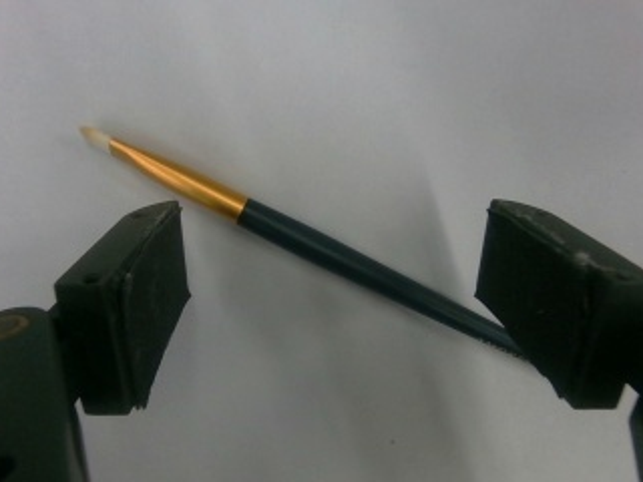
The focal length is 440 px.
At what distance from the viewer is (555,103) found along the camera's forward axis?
125 millimetres

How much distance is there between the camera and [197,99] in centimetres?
11.2

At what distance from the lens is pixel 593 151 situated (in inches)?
5.01

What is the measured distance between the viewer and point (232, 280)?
0.118 meters

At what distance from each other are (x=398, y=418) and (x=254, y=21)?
0.117 meters

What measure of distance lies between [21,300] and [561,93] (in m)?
0.158

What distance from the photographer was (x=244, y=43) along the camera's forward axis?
112mm

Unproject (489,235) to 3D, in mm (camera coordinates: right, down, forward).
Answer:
(35, -1, 92)

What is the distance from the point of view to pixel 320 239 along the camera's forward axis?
0.377 ft

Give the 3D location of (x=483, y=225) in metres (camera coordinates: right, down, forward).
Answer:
(0.045, -0.004, 0.125)

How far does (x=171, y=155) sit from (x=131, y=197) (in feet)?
0.050

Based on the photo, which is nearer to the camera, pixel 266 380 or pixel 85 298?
pixel 85 298

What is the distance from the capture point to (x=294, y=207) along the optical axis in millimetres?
118

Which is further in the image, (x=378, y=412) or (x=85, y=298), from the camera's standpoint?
(x=378, y=412)

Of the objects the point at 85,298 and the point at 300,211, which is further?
the point at 300,211

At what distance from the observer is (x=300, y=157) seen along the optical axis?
4.60 inches

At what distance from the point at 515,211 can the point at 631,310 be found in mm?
26

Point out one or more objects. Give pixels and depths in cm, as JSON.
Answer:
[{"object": "dark-handled brush", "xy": [300, 235], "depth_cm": 11.3}]
